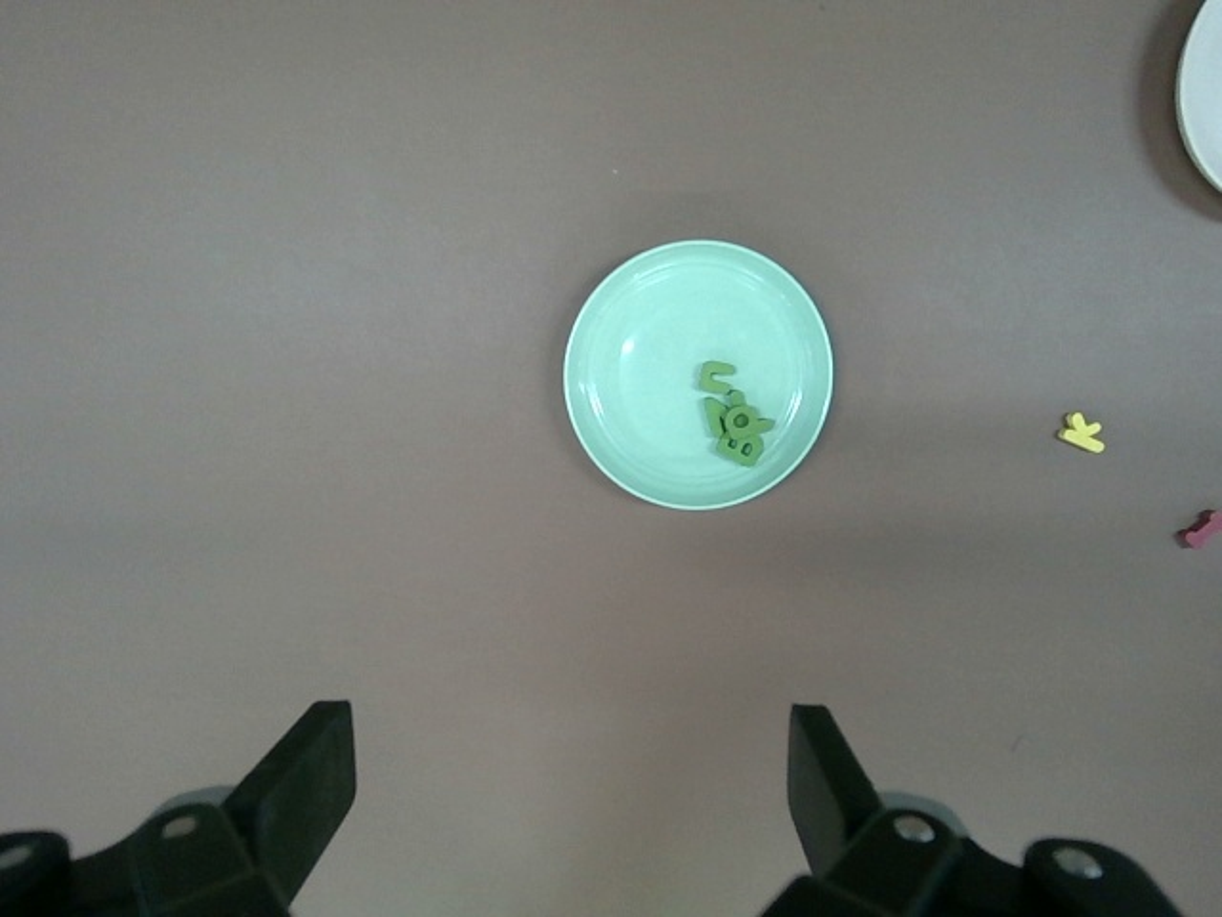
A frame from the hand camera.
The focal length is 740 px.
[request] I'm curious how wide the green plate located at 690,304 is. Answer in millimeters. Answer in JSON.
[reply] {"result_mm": 198}
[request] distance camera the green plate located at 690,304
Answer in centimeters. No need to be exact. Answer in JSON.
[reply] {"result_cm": 56}
